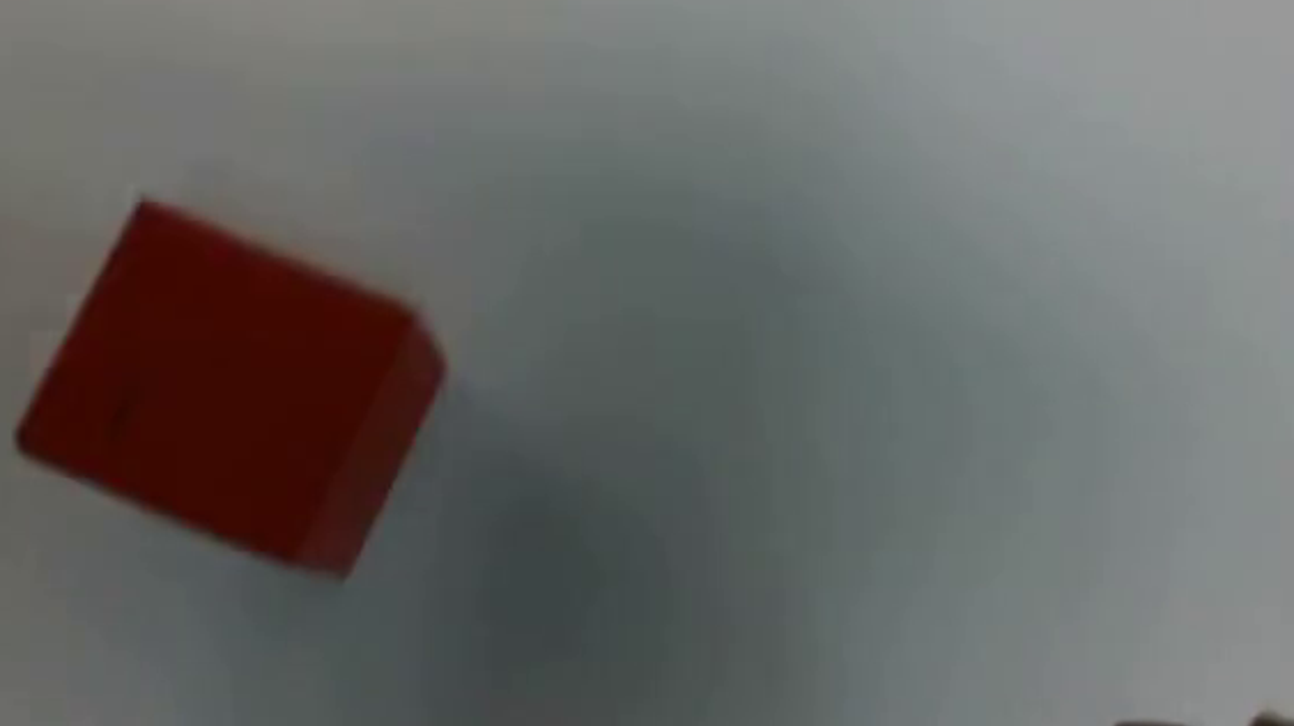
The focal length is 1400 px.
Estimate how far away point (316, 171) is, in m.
0.300
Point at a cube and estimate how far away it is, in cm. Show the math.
Location: (221, 389)
Endpoints: (75, 320), (402, 461)
Apparent size = sqrt((402 - 75)^2 + (461 - 320)^2) = 356 px
Physical size ≈ 6.5 cm
Distance from the camera = focal length * physical size / apparent size = 1400 * 6.5 / 356 = 25.6 cm
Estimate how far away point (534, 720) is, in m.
0.281
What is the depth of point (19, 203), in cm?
29.4
